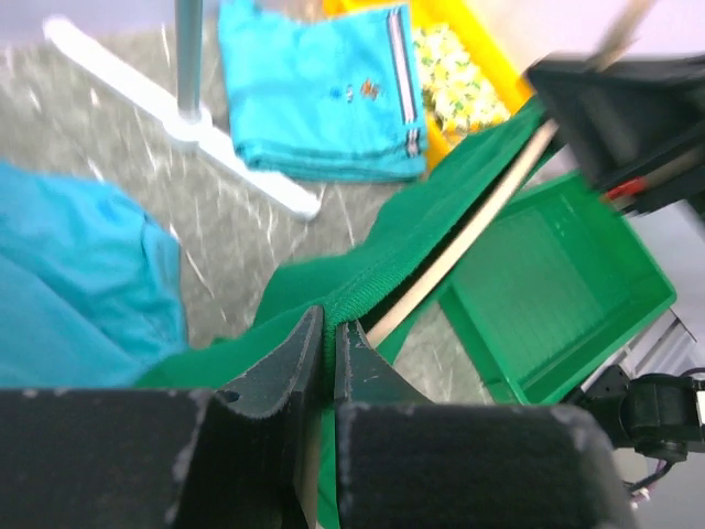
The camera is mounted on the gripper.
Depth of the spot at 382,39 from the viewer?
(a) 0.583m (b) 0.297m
a
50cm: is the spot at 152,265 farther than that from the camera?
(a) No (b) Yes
a
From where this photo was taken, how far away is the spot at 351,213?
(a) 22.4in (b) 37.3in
a
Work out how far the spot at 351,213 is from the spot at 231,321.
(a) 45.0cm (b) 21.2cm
b
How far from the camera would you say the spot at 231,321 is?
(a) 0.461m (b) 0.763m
a
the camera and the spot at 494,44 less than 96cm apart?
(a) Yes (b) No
a
